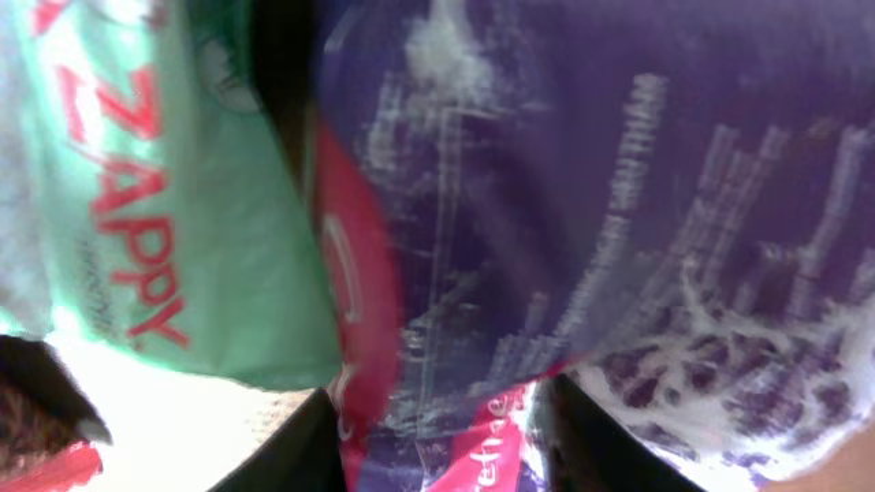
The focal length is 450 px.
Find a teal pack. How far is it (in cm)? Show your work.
Pixel: (183, 261)
Endpoints: (42, 212), (286, 174)
Apparent span = sqrt((286 - 42)^2 + (212 - 174)^2) = 247 px
Physical span: about 3.4 cm
Distance from the camera = focal length * physical span / apparent span = 450 * 3.4 / 247 = 6.2 cm
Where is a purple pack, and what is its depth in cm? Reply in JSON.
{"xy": [596, 172], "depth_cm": 6.4}
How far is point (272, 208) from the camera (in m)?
0.066
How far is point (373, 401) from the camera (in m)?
0.074
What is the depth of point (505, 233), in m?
0.063
